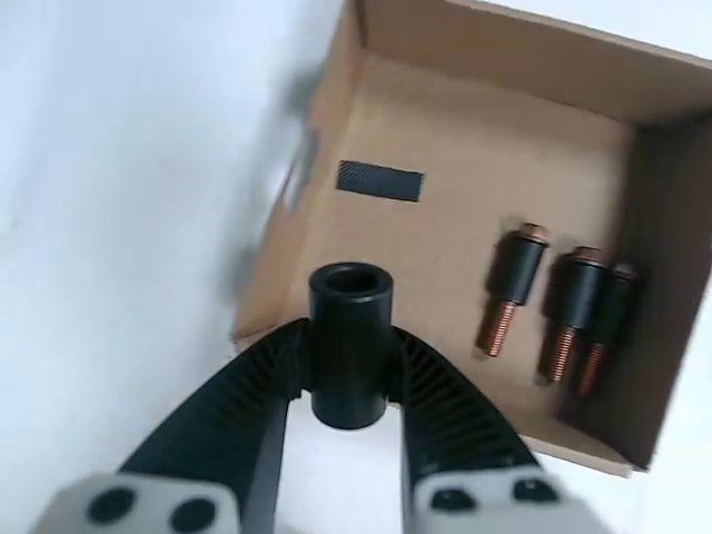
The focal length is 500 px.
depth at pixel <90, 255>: 29.7 centimetres.
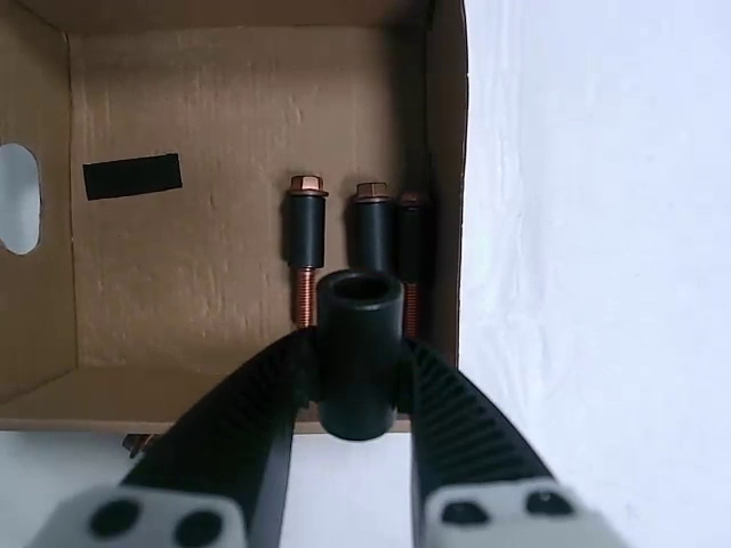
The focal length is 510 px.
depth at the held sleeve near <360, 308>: 11.6 centimetres.
